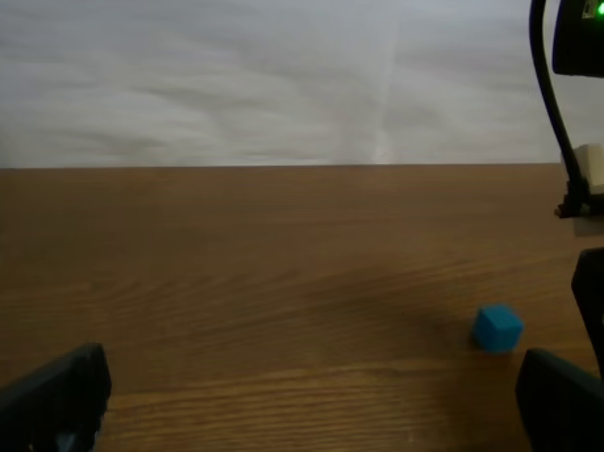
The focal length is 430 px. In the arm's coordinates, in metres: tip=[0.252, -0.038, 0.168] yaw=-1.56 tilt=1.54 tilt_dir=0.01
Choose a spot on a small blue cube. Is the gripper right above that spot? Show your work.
Small blue cube: pixel (495, 327)
Spot straight below the gripper: below the image
Offset right in the image: about 0.155 m
Offset up in the image: about 0.193 m
Image right, in the arm's axes = (cos(yaw), sin(yaw)) = (cos(-1.56), sin(-1.56)) = (0.011, -1.000)
Image up, in the arm's axes = (-sin(yaw), cos(yaw)) = (1.000, 0.011)
Move = offset right * image right + offset up * image up = 0.155 * (0.011, -1.000) + 0.193 * (1.000, 0.011) = (0.195, -0.153) m
Goal = tip + move = (0.252, -0.038) + (0.195, -0.153) = (0.447, -0.191) m
Length of the move = sqrt(0.195^2 + (-0.153)^2) = 0.248 m
Lined up (within 0.02 m)? 0.248 >= 0.02, so no
